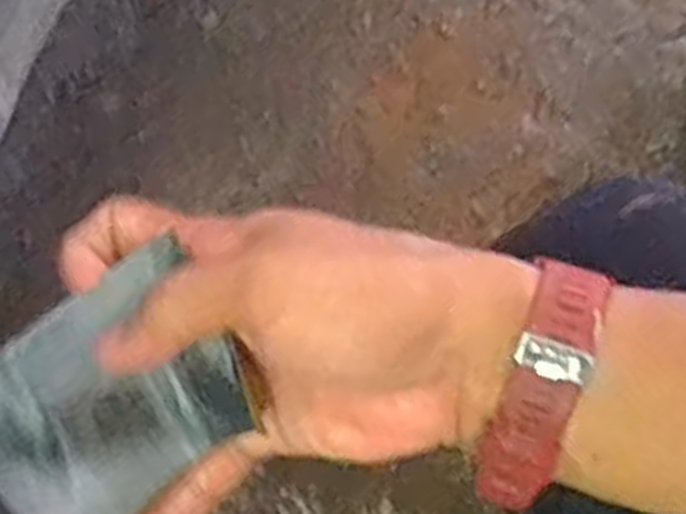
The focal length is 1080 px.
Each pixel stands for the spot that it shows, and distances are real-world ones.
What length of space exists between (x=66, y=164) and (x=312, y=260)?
1.626 feet

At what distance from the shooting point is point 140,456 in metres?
0.358

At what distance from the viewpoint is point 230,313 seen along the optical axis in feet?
1.034

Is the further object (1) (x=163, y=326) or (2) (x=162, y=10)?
(2) (x=162, y=10)

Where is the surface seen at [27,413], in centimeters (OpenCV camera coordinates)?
(-10.3, 5.1, 34.8)

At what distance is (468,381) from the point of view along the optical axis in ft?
1.070

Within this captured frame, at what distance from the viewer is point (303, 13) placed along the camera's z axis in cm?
79.4

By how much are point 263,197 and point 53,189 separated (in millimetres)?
150

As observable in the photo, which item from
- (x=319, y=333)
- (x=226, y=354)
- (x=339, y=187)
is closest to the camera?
(x=319, y=333)

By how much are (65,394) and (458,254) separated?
13.6cm

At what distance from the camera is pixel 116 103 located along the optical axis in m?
0.782

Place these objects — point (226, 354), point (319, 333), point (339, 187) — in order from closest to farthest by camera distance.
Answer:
point (319, 333), point (226, 354), point (339, 187)

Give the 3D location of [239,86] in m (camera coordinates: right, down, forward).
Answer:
(-0.076, -0.124, 0.790)

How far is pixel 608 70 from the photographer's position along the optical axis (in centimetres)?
78.2

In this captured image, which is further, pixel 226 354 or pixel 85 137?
pixel 85 137

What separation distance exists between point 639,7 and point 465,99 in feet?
0.463

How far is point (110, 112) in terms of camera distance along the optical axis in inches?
30.73

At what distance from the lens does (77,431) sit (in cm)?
35.4

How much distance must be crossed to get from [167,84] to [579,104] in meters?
0.297

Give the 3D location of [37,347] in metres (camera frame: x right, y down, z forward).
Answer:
(-0.099, 0.030, 0.348)

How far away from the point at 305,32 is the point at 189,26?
3.35 inches

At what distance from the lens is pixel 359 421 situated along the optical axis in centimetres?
34.4
